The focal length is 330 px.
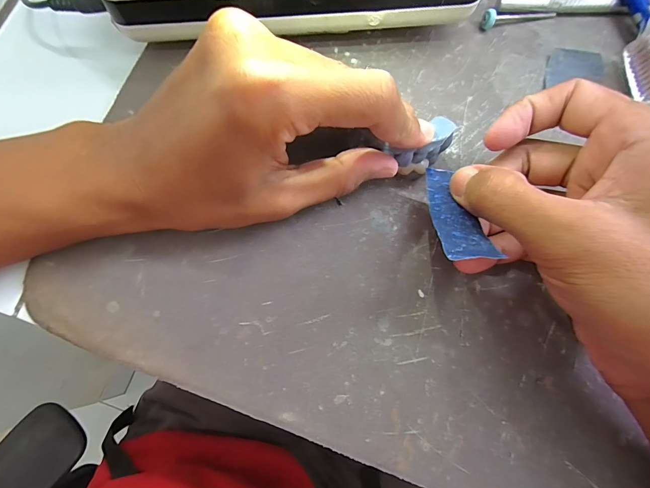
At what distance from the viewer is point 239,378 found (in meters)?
0.155

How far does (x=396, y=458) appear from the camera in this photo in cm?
14.8

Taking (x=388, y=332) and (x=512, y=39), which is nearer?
(x=388, y=332)

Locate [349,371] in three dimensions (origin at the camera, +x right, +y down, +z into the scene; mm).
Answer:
(12, 62, 157)

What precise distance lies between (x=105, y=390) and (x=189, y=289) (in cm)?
80.5

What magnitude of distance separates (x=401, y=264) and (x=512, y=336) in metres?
0.064

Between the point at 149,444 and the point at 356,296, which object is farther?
the point at 149,444

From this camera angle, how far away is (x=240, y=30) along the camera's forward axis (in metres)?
0.109

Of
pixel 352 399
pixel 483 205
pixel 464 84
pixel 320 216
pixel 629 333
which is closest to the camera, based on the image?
pixel 629 333

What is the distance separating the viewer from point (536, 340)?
0.164 meters

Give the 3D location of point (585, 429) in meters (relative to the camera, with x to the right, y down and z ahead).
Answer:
(0.121, 0.086, 0.154)

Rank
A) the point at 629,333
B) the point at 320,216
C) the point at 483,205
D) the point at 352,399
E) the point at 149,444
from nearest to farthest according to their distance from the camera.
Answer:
the point at 629,333, the point at 483,205, the point at 352,399, the point at 320,216, the point at 149,444

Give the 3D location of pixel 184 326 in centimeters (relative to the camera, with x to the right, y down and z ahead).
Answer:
(-7.0, 4.1, 16.0)

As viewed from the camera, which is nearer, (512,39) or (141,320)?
(141,320)

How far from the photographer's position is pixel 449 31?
0.208 m

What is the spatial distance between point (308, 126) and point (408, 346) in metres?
0.112

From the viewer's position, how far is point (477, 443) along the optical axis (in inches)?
5.95

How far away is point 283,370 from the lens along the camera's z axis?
157 millimetres

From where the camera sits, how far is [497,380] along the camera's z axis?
0.517ft

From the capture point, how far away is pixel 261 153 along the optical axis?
12.1 centimetres

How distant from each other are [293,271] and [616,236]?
4.94 inches

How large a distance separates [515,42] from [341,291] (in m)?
0.185

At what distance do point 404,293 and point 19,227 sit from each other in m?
0.174
